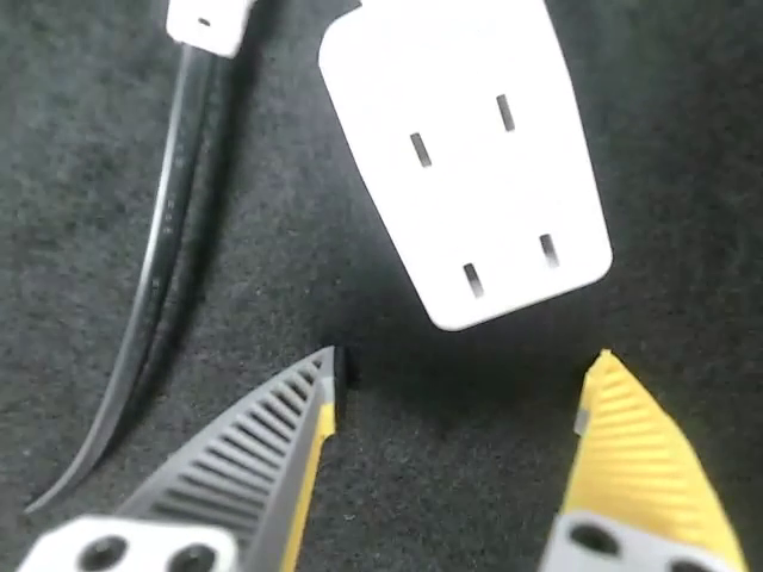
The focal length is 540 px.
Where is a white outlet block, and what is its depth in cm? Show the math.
Location: (477, 167)
Edges: (365, 182), (577, 106)
Size in the image = sqrt((577 - 365)^2 + (182 - 106)^2) = 225 px
Physical size: about 3.0 cm
Distance from the camera = focal length * physical size / size in the image = 540 * 3.0 / 225 = 7.2 cm
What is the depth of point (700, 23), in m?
0.084
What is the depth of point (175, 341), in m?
0.113
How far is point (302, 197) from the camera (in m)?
0.098
